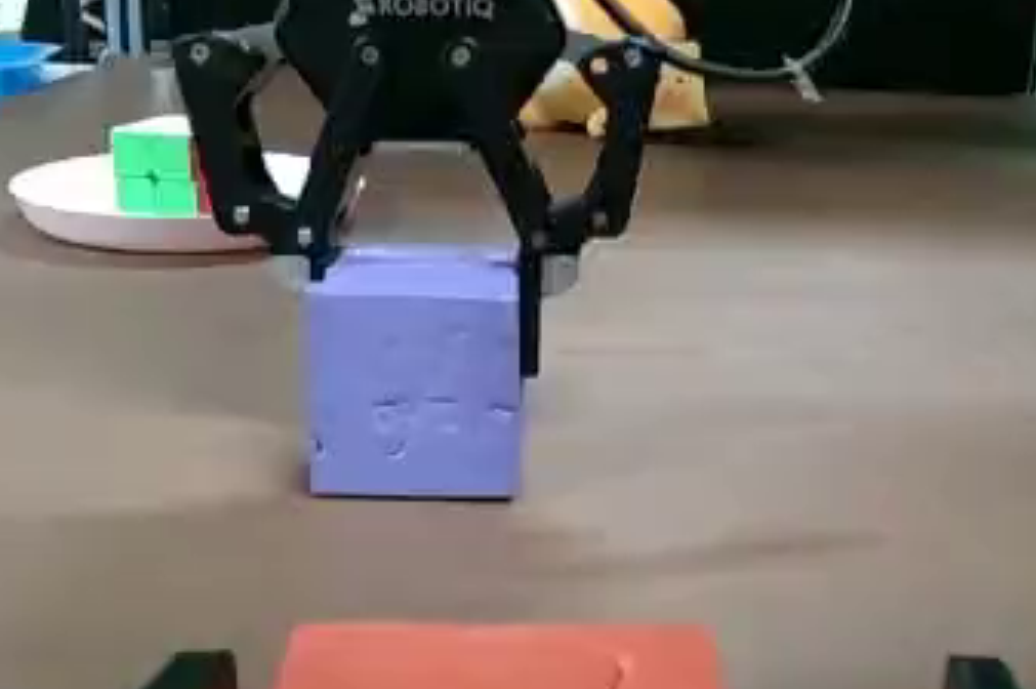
Looking at the purple foam block, how wide is it?
a. 62 millimetres b. 123 millimetres
a. 62 millimetres
